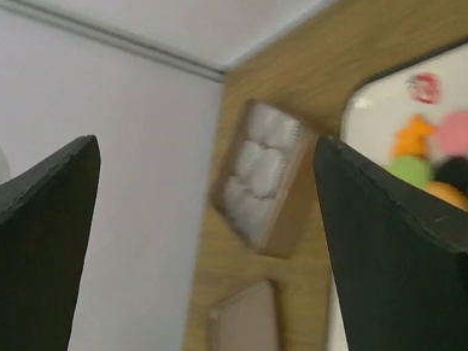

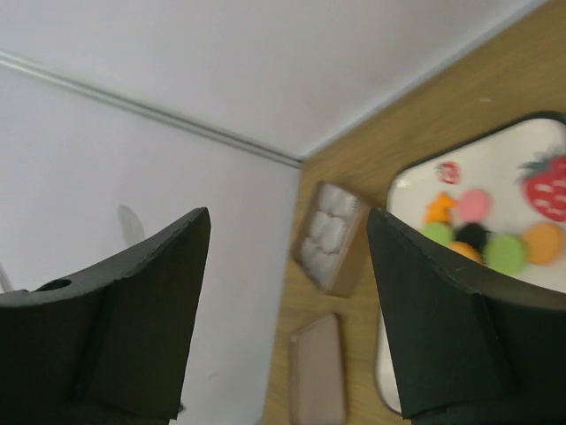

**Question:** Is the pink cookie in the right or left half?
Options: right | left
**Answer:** right

